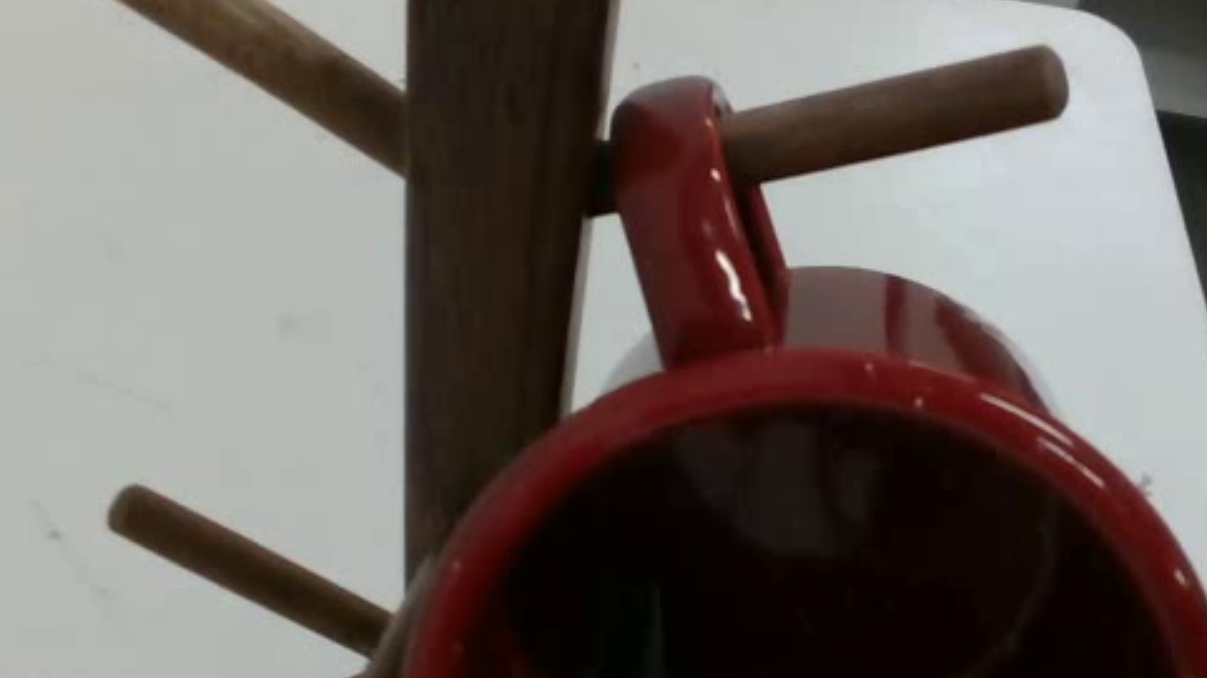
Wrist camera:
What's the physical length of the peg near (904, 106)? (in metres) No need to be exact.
0.04 metres
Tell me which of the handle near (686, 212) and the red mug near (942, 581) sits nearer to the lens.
The handle
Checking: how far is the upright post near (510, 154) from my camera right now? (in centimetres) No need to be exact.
18 centimetres
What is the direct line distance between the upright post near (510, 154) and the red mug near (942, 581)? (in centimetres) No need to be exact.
11 centimetres
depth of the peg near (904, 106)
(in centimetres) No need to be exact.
18 centimetres
